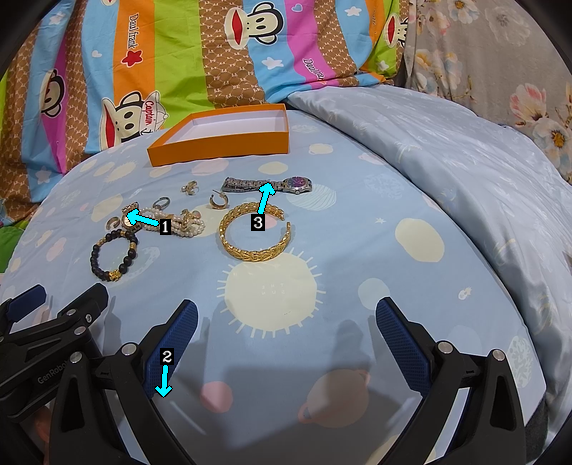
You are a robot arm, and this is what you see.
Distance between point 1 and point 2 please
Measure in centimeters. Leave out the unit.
16.8
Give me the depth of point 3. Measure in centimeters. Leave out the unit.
21.9
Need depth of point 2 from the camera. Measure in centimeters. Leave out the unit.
9.1
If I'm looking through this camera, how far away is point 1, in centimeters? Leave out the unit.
18.0
